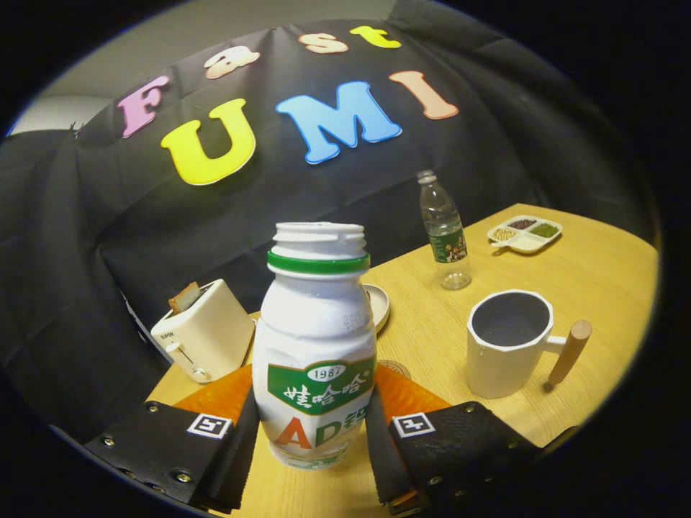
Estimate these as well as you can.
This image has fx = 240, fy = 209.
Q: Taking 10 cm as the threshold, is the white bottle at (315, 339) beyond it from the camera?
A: No.
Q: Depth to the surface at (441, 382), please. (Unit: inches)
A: About 8.5 in.
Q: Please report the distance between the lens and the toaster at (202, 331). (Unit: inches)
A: About 12.7 in.
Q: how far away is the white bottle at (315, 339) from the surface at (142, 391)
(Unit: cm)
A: About 96.4 cm.
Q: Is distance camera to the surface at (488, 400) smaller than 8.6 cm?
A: No.
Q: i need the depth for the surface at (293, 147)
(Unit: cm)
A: About 60.9 cm.
